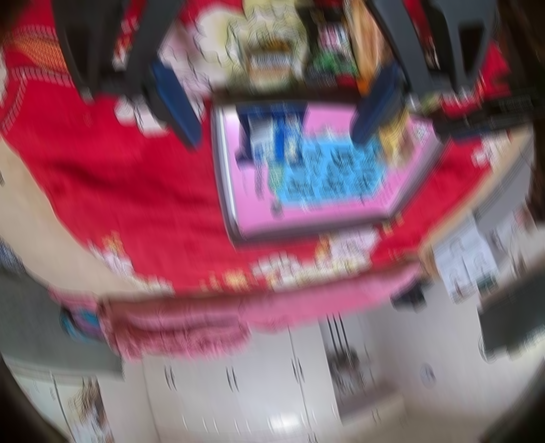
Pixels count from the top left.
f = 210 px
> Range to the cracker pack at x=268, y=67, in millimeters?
About 134 millimeters.
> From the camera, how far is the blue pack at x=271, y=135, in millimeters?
About 180 millimeters.
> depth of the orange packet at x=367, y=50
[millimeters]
About 123 millimeters.
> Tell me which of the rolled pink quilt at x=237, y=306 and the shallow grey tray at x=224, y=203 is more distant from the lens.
The rolled pink quilt.
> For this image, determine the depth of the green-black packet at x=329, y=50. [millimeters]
About 126 millimeters.
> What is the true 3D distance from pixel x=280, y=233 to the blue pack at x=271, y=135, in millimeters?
About 194 millimeters.
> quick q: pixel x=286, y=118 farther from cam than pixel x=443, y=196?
No.
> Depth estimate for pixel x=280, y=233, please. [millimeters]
About 340 millimeters.
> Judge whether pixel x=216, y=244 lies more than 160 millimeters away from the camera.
Yes.
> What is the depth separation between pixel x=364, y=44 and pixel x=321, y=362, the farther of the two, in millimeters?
About 1897 millimeters.
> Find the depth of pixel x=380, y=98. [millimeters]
About 73 millimeters.
